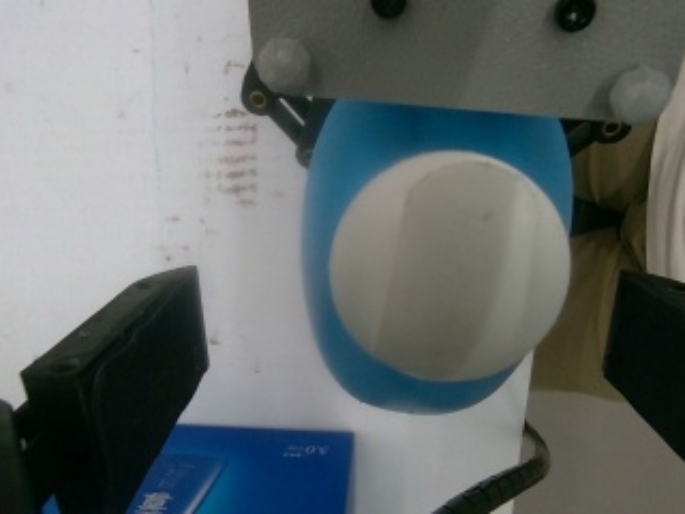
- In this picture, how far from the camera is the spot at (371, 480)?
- 395 mm
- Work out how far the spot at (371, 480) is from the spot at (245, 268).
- 210 mm
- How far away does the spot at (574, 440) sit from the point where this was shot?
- 965 mm
